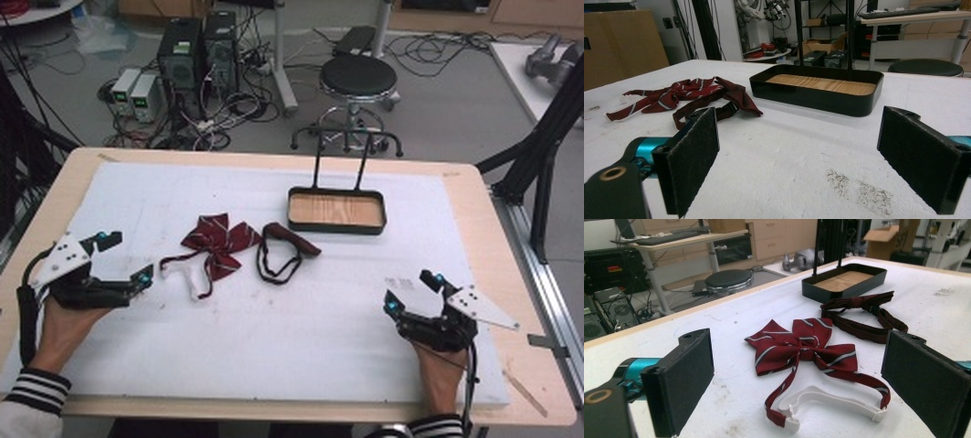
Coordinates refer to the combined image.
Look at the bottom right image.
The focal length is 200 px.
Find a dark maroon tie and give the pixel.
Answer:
(862,317)

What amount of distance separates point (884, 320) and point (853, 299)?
0.196 ft

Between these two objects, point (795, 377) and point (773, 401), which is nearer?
point (773, 401)

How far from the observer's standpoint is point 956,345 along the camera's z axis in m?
0.260

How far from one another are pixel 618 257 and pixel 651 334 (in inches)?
89.00

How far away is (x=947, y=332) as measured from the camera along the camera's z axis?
0.931 ft

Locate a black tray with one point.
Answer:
(838, 289)

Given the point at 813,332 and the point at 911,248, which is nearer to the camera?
the point at 813,332

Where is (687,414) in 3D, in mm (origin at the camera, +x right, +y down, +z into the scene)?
(-33, 32, 72)

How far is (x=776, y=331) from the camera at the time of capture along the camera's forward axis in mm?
295

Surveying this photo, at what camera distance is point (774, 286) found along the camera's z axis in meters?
0.472

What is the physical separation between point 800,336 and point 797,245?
10.608 ft

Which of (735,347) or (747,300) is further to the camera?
(747,300)

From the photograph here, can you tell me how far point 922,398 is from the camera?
0.240ft

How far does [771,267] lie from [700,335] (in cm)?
284.7

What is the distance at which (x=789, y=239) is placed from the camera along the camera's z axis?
3.060 m

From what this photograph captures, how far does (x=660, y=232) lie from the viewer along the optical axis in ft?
6.656

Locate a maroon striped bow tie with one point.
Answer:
(803, 344)

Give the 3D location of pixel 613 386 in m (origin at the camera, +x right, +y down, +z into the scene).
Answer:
(-0.051, 0.019, 0.062)

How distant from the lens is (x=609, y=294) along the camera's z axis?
4.408 feet
